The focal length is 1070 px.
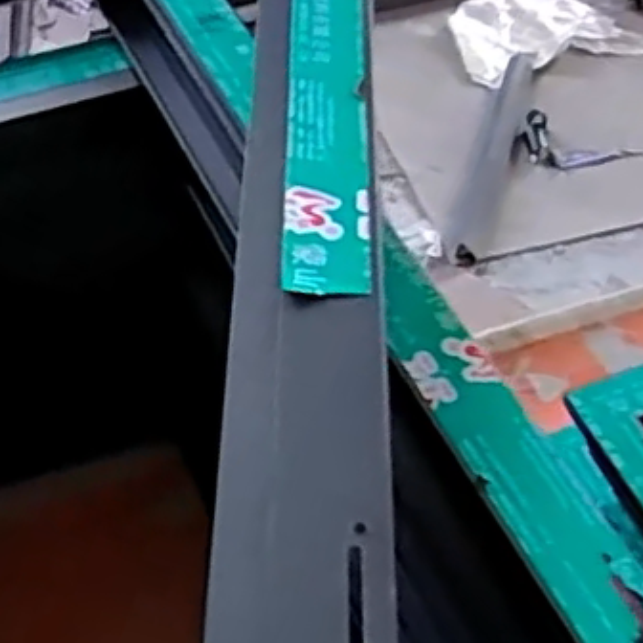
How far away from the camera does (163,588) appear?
1023mm

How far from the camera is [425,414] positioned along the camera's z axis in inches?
20.94

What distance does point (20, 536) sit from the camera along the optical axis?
1038 mm

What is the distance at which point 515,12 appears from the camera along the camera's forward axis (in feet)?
5.20

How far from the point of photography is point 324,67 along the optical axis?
0.59m

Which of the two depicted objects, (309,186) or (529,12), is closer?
(309,186)

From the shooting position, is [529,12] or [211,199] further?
[529,12]

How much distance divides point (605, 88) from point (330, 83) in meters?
1.02

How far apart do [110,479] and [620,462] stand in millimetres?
481

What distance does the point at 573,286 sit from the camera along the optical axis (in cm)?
127.2

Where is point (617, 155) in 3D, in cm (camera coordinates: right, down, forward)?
(39.1, -22.0, 141.5)

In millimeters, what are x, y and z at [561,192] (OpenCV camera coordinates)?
(310, -167, 1381)

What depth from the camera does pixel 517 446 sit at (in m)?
0.52

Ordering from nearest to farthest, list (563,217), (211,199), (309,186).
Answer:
(309,186) → (211,199) → (563,217)

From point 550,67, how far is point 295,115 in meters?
1.05

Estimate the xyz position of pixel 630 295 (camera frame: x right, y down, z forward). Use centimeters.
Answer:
(35.1, -3.0, 122.8)

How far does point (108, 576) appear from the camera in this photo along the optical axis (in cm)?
102.8

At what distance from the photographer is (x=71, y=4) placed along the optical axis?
61.04 inches

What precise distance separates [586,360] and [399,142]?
1.287 feet

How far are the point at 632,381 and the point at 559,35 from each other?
77.3 centimetres

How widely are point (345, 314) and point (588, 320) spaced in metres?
0.78

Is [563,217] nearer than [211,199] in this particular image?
No

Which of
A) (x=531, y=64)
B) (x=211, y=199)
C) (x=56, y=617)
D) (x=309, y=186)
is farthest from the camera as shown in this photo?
(x=531, y=64)
